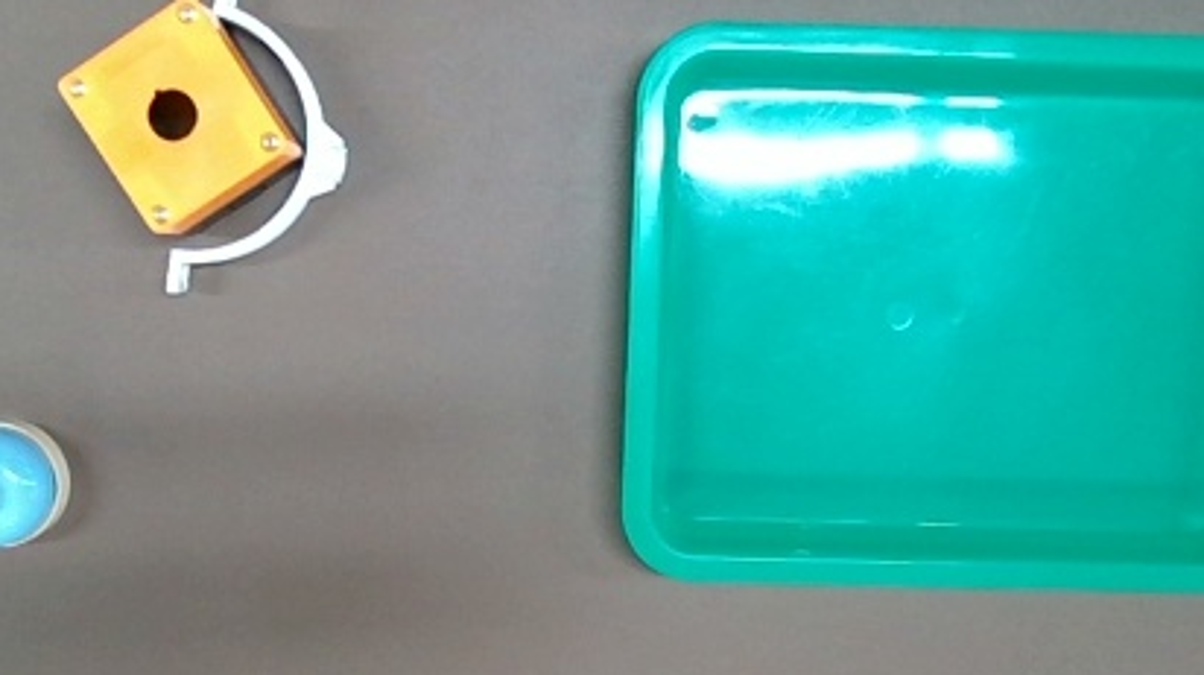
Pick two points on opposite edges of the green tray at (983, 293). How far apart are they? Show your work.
True size ≈ 26.2 cm
Opposite edges: (977, 586), (994, 33)
Apparent size = √((994 − 977)² + (586 − 33)²) = 553 px
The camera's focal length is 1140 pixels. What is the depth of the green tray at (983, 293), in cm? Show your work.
Distance from the camera = focal length × true size ÷ apparent size = 1140 × 26.2 ÷ 553 = 54.0 cm
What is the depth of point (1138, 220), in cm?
54.9
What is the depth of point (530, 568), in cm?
57.9
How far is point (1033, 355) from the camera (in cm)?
56.0
